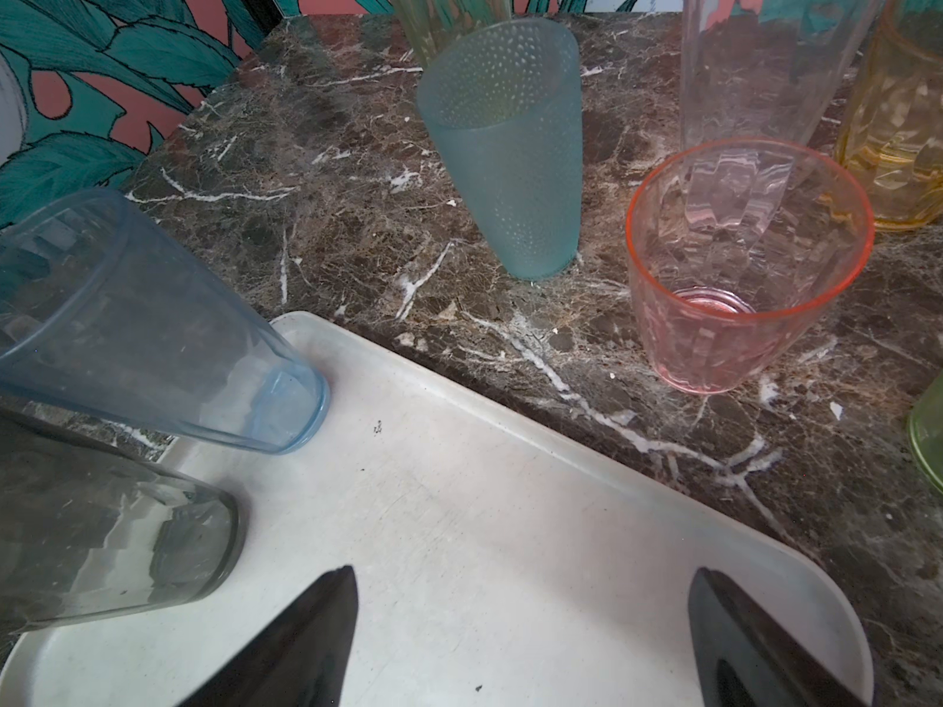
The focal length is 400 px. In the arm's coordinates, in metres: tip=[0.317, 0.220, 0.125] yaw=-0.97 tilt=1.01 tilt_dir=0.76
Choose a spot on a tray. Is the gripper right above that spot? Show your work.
Tray: pixel (526, 555)
Where the gripper would land: (570, 601)
Error right in the image ≈ -0.021 m
Error up in the image ≈ 0.019 m
Image right, in the arm's axes = (cos(yaw), sin(yaw)) = (cos(-0.97), sin(-0.97)) = (0.565, -0.825)
Image up, in the arm's axes = (-sin(yaw), cos(yaw)) = (0.825, 0.565)
Move = error right × image right + error up × image up = -0.021 × (0.565, -0.825) + 0.019 × (0.825, 0.565) = (0.004, 0.028) m
New position = tip + move = (0.317, 0.220) + (0.004, 0.028) = (0.321, 0.248) m
Length of the move = √(0.004² + 0.028²) = 0.028 m
Lined up (within 0.02 m)? 0.028 ≥ 0.02, so no
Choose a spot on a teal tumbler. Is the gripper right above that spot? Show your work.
Teal tumbler: pixel (510, 131)
Where the gripper would land: (570, 601)
Error right in the image ≈ 0.000 m
Error up in the image ≈ 0.165 m
Image right, in the arm's axes = (cos(yaw), sin(yaw)) = (cos(-0.97), sin(-0.97)) = (0.565, -0.825)
Image up, in the arm's axes = (-sin(yaw), cos(yaw)) = (0.825, 0.565)
Move = error right × image right + error up × image up = 0.000 × (0.565, -0.825) + 0.165 × (0.825, 0.565) = (0.136, 0.093) m
New position = tip + move = (0.317, 0.220) + (0.136, 0.093) = (0.453, 0.313) m
Length of the move = √(0.136² + 0.093²) = 0.165 m
Lined up (within 0.02 m)? 0.165 ≥ 0.02, so no
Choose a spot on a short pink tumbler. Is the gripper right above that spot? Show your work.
Short pink tumbler: pixel (749, 219)
Where the gripper would land: (570, 601)
Error right in the image ≈ 0.103 m
Error up in the image ≈ 0.144 m
Image right, in the arm's axes = (cos(yaw), sin(yaw)) = (cos(-0.97), sin(-0.97)) = (0.565, -0.825)
Image up, in the arm's axes = (-sin(yaw), cos(yaw)) = (0.825, 0.565)
Move = error right × image right + error up × image up = 0.103 × (0.565, -0.825) + 0.144 × (0.825, 0.565) = (0.177, -0.004) m
New position = tip + move = (0.317, 0.220) + (0.177, -0.004) = (0.494, 0.216) m
Length of the move = √(0.177² + (-0.004)²) = 0.177 m
Lined up (within 0.02 m)? 0.177 ≥ 0.02, so no
